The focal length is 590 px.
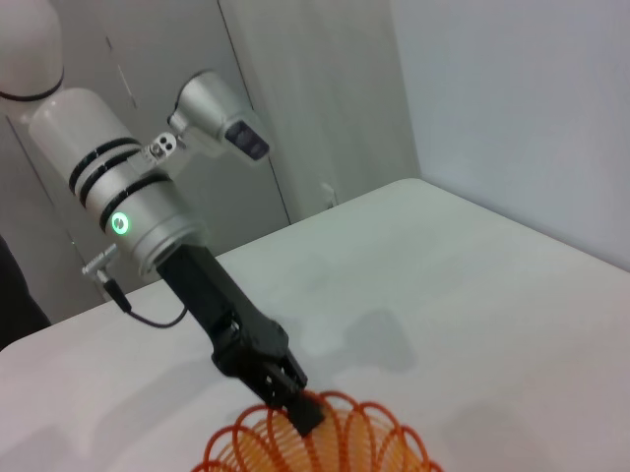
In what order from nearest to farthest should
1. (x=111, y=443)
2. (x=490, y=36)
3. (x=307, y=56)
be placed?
(x=111, y=443), (x=490, y=36), (x=307, y=56)

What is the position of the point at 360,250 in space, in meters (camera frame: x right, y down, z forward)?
(0.048, 0.015, 0.725)

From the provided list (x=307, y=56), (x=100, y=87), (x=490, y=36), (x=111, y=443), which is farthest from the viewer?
(x=100, y=87)

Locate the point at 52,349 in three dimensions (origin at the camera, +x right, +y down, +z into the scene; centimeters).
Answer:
(-30.6, 12.7, 68.6)

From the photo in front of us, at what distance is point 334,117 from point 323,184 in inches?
11.25

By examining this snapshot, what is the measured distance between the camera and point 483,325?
0.548 metres

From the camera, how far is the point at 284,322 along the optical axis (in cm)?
62.7

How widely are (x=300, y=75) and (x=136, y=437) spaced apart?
102.7cm

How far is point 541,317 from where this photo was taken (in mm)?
540

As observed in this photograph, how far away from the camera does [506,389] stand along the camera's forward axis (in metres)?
0.474

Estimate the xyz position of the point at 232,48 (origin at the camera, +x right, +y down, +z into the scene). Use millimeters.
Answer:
(-252, -540, 1704)

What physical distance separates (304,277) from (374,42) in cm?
53.0

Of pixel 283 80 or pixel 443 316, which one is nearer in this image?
pixel 443 316

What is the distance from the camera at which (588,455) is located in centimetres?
40.5

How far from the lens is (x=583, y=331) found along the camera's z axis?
1.680 ft

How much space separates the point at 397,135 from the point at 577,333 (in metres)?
0.657

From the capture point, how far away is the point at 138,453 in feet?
1.652

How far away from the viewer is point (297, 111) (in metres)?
1.506

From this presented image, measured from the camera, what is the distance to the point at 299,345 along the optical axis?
585mm

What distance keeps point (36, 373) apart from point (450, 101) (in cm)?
56.2

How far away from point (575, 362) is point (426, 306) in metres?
0.152

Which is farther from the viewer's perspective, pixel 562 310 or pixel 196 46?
pixel 196 46

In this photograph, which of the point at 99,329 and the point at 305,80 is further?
the point at 305,80
